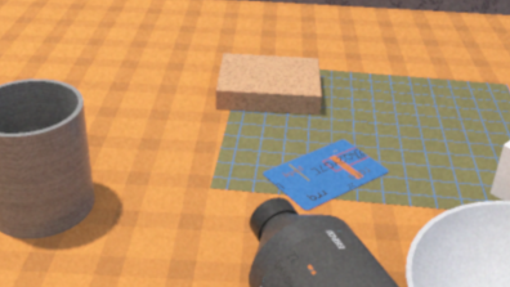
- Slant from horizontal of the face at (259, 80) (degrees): 0
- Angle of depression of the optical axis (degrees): 34
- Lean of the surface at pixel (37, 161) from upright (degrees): 0
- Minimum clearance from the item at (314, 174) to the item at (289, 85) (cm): 4.2
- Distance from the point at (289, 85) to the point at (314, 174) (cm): 10.8
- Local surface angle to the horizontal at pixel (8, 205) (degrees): 90
